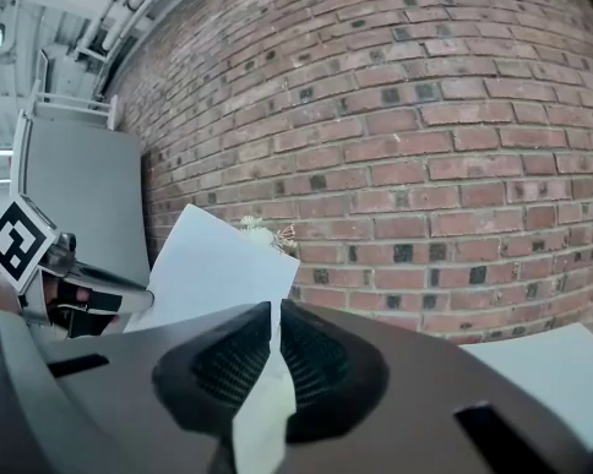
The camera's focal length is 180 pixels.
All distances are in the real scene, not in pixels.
Quick check: how far is the point at (154, 125) from the point at (373, 277)?
Answer:
My estimate is 107.8 cm.
Quick check: how far is the point at (385, 235) from the point at (169, 201)?
Answer:
My estimate is 78.6 cm.
Quick check: how far is the point at (270, 98) from the point at (412, 241)?
Answer:
My estimate is 50.7 cm.
the depth at the point at (412, 241)?
Answer:
Close to 37.3 cm.
The point at (373, 277) — depth?
Answer:
41.9 cm.
I'd like the distance from the camera to the point at (270, 98).
Answer:
Looks like 41.9 cm.
What's the camera depth reading for the point at (154, 125)?
Answer:
64.0 cm or so.
Give me the depth of the point at (385, 235).
Answer:
Close to 39.2 cm.
